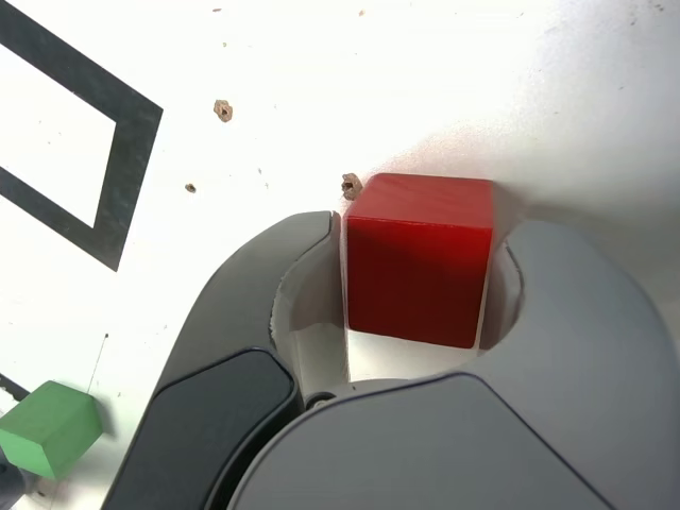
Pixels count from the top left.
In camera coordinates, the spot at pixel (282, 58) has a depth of 0.139 metres.
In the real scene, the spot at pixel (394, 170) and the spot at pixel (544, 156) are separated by 0.048 metres, point to point.
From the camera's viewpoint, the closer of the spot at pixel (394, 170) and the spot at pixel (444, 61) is the spot at pixel (444, 61).
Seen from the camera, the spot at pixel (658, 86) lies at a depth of 0.113 metres.
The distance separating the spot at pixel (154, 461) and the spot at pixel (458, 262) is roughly 0.078 metres.
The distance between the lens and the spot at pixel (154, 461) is 0.060 metres.
